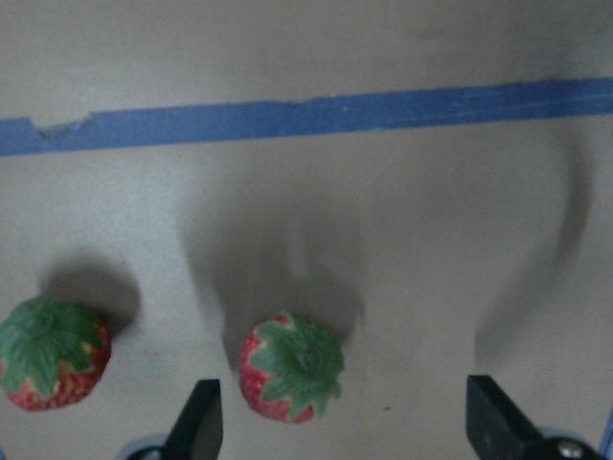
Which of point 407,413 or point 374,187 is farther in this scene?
point 407,413

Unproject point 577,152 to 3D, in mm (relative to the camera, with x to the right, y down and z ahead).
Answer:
(76, -22, 126)

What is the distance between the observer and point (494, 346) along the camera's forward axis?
0.503 feet

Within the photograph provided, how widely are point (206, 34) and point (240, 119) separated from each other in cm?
2.2

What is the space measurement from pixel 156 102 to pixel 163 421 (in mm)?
114

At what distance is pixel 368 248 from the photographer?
0.136 meters

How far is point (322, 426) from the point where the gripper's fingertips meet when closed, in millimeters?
18

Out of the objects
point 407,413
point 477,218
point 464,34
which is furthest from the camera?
point 407,413

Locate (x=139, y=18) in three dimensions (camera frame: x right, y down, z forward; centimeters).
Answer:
(-4.1, -5.2, 10.8)

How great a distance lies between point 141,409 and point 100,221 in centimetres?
7.4

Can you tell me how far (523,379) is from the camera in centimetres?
16.0

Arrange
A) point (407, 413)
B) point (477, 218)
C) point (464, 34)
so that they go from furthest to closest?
1. point (407, 413)
2. point (477, 218)
3. point (464, 34)

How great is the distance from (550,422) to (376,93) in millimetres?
142

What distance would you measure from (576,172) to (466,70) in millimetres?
45

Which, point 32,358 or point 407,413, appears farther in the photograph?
point 407,413

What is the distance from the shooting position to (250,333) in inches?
5.81

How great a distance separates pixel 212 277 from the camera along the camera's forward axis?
0.138m

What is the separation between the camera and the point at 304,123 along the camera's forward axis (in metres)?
0.120

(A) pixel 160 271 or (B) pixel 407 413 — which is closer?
(A) pixel 160 271

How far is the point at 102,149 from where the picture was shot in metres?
0.121

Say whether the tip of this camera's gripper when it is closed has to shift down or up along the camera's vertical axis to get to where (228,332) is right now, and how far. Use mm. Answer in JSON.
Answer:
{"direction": "up", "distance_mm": 25}

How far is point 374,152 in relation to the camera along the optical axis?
12.4 cm

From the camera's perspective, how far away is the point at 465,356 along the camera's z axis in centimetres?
15.5

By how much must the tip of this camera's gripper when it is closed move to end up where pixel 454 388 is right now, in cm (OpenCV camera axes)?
(3.4, -0.8, -2.0)

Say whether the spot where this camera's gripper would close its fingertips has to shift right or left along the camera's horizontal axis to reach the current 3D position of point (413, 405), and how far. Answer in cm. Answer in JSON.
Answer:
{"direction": "right", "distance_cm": 2.7}

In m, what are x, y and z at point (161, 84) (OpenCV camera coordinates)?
(-0.038, -0.038, 0.114)
